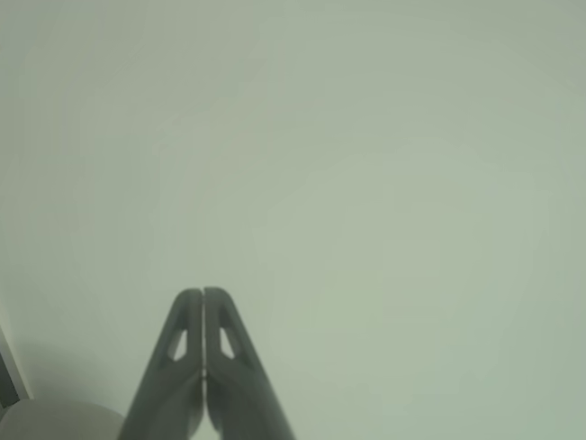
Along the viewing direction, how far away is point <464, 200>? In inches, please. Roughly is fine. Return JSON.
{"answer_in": 28}
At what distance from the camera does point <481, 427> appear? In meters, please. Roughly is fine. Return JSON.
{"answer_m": 0.93}
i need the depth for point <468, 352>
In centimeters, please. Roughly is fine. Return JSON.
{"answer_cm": 84}
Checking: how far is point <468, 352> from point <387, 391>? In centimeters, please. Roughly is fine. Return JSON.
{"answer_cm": 16}
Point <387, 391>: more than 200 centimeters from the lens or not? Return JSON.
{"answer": false}
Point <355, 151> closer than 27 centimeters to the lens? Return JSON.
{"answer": false}
